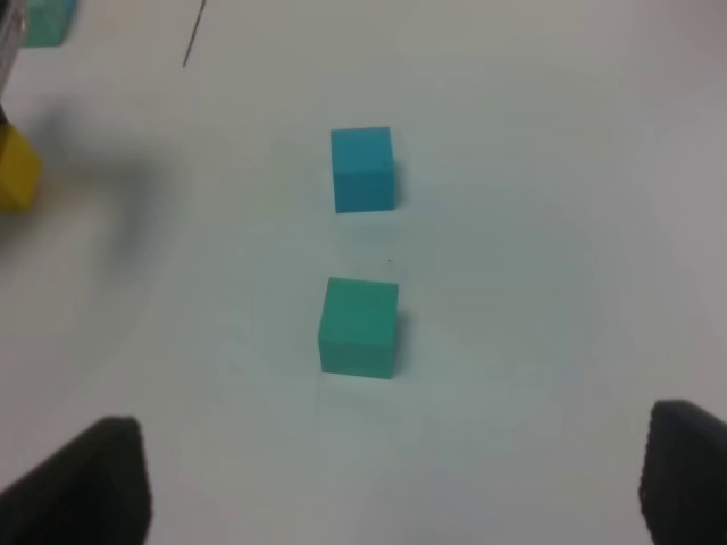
* **point (239, 143) depth estimate:** 51.3 centimeters.
* **estimated depth of point (191, 388):** 38.5 centimeters.
* **lens-to-point (582, 221) distance:** 45.6 centimeters.
* **z offset point (278, 202) from point (333, 471):** 12.1 centimeters.
* **true distance point (333, 471) to point (333, 186):** 20.9 centimeters.
* **point (397, 170) depth:** 49.1 centimeters.
* **lens-to-point (333, 186) distance:** 48.2 centimeters.
